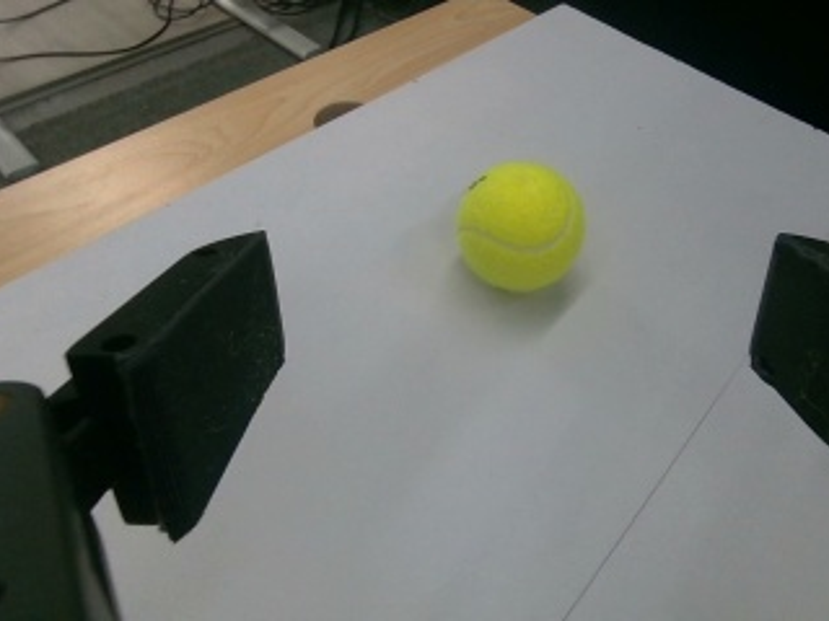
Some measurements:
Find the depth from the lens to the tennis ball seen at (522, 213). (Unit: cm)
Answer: 26
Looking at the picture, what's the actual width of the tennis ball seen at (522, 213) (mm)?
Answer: 61
